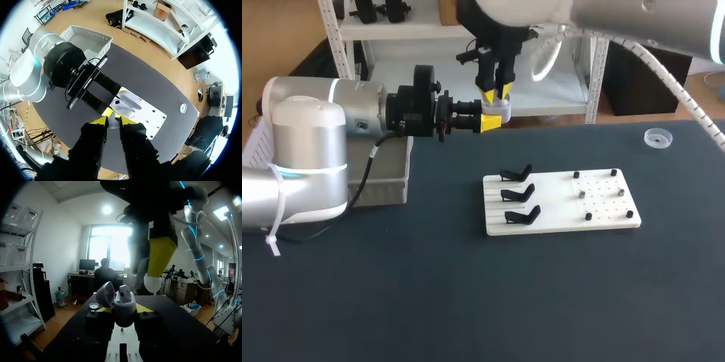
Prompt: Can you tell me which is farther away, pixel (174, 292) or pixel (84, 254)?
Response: Pixel (84, 254).

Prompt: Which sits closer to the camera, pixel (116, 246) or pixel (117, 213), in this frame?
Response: Pixel (117, 213).

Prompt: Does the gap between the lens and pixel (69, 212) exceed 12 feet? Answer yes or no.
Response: No.

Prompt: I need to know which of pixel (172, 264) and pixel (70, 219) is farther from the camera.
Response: Pixel (172, 264).

